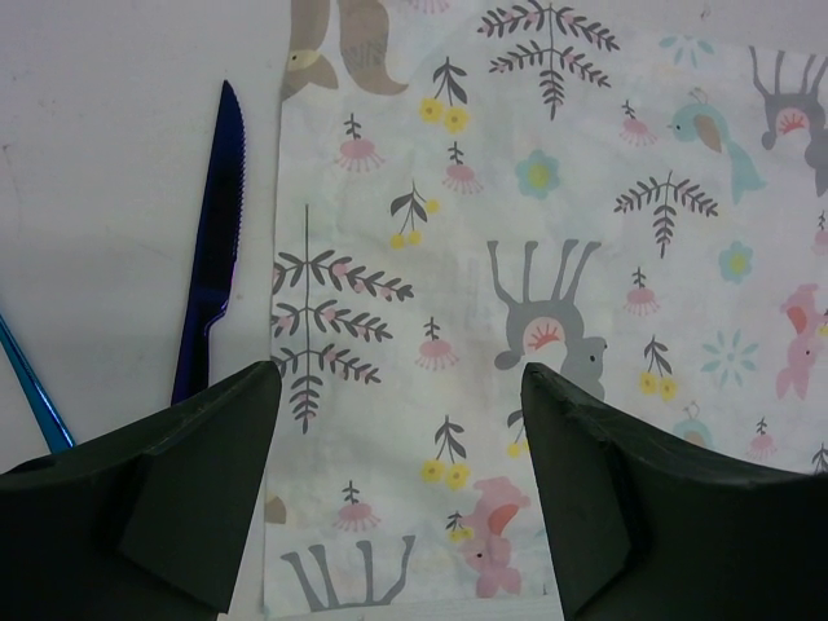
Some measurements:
**After going 0.15 m forward, am I still short of the blue knife seen at 214,252? Reply YES or NO.**
NO

**After going 0.1 m forward, am I still short of the thin light blue handle seen at 25,375? Reply YES or NO.**
NO

**How far left/right must the TCP travel to sit in line with the thin light blue handle seen at 25,375?**
left by 0.180 m

